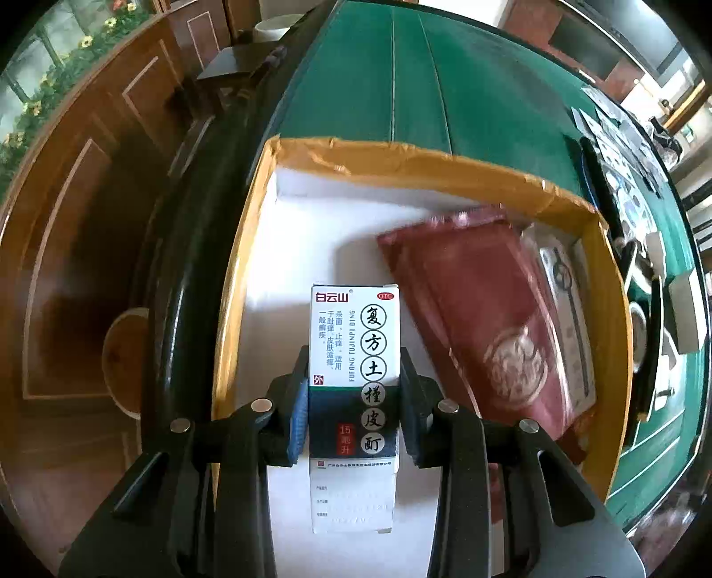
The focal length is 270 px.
The range from the camera to the point at <257, 220> is 11.6 cm.
Measured point to point, the point at <188, 107> and the point at <511, 138> are 121.4 cm apart.
Between the point at <501, 337> and the point at <511, 138>, the one more in the foreground is the point at <501, 337>.
The camera sees the point at <141, 266> at a depth of 75.2 cm.
